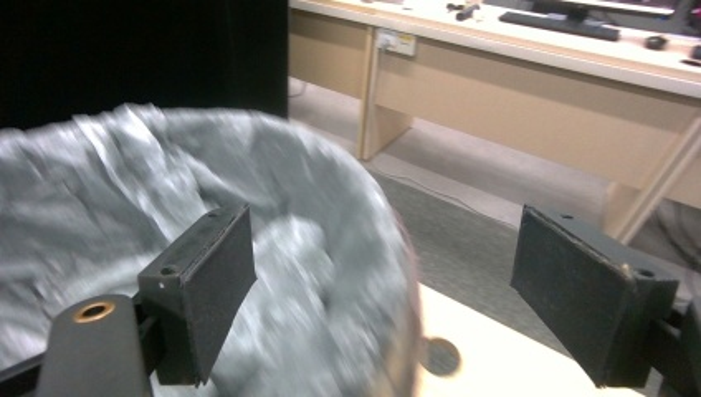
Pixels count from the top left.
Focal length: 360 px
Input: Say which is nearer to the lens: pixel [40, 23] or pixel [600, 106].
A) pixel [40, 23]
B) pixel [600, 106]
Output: A
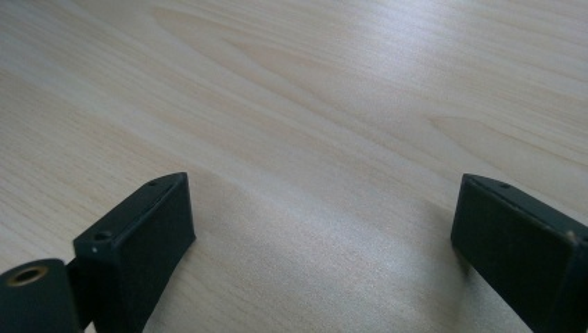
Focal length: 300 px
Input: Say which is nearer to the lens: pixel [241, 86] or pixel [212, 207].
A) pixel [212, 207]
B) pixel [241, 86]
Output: A
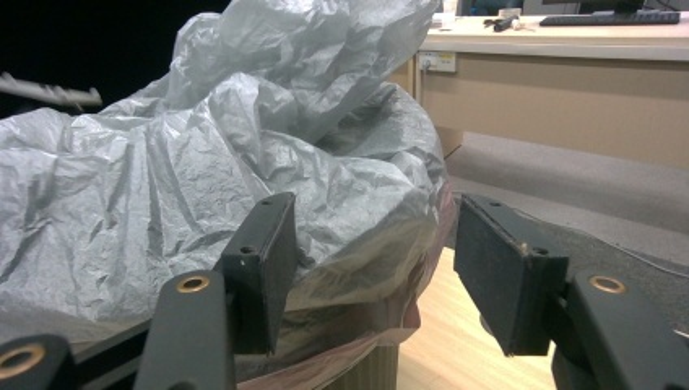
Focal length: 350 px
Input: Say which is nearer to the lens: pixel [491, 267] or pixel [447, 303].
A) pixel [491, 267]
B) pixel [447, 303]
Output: A
